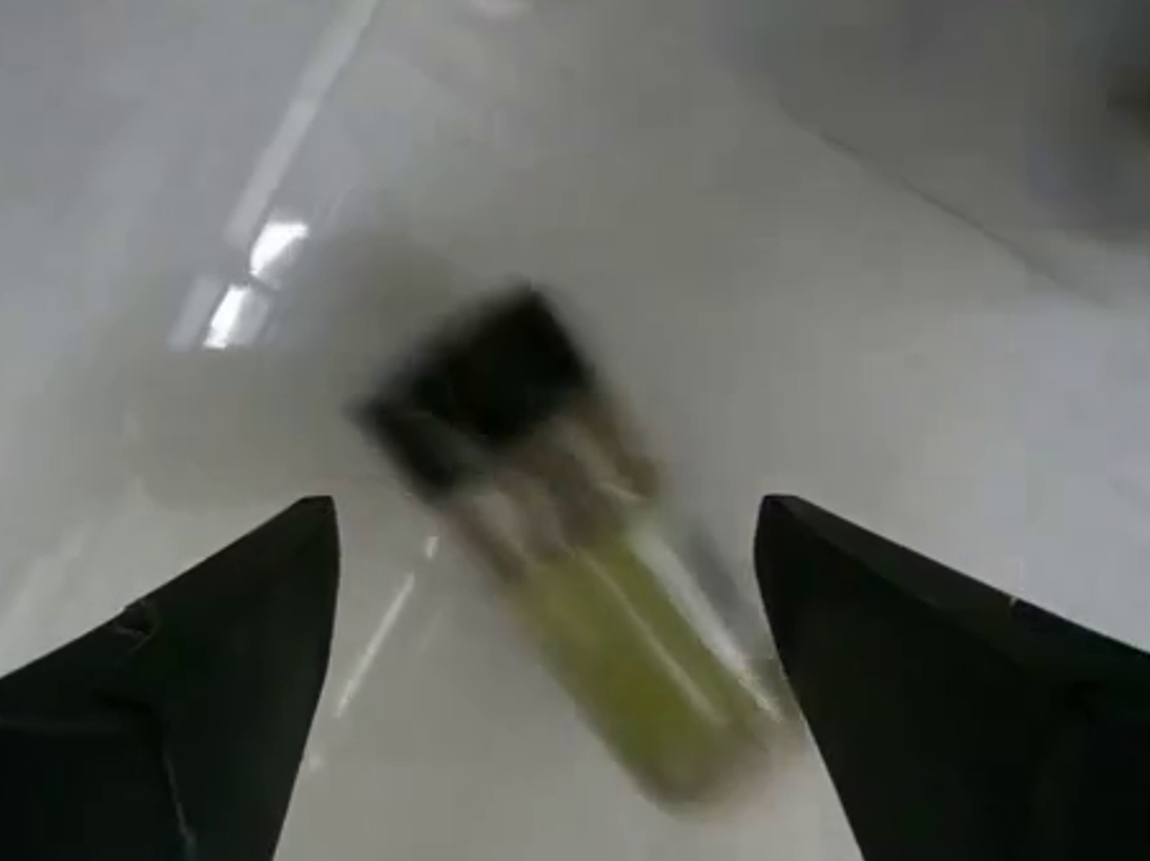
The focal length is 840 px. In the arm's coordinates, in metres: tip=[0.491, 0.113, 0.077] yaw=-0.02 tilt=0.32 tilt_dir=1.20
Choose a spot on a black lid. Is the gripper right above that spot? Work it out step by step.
Black lid: pixel (438, 399)
Spot straight below the gripper: (519, 491)
Error right in the picture ~ -0.015 m
Error up in the picture ~ 0.017 m
Picture right, in the arm's axes = (cos(yaw), sin(yaw)) = (cos(-0.02), sin(-0.02)) = (1.000, -0.020)
Picture up, in the arm's axes = (-sin(yaw), cos(yaw)) = (0.020, 1.000)
Move = error right * picture right + error up * picture up = -0.015 * (1.000, -0.020) + 0.017 * (0.020, 1.000) = (-0.015, 0.017) m
New position = tip + move = (0.491, 0.113) + (-0.015, 0.017) = (0.476, 0.130) m
Length of the move = sqrt((-0.015)**2 + 0.017**2) = 0.023 m
Lined up (within 0.02 m)? 0.023 >= 0.02, so no
